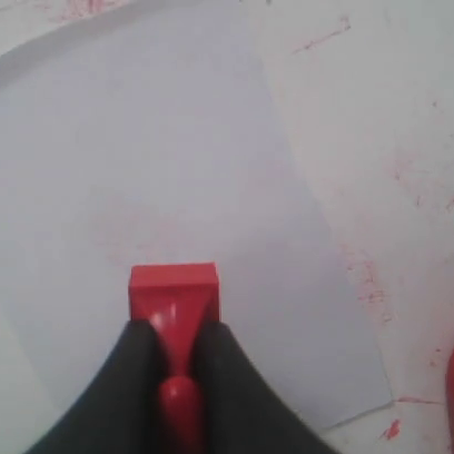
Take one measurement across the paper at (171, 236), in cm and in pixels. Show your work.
Real span ≈ 10.0 cm
Endpoints: (1, 306), (305, 183)
Span in pixels = √((305 - 1)² + (306 - 183)²) = 328 px
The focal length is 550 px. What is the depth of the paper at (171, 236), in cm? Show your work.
Depth = focal length · real span / span in pixels = 550 · 10.0 / 328 = 16.8 cm
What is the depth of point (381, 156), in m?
0.166
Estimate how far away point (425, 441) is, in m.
0.194
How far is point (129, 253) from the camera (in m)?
0.167
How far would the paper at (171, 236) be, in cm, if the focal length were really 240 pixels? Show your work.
Depth = focal length · real span / span in pixels = 240 · 10.0 / 328 = 7.3 cm
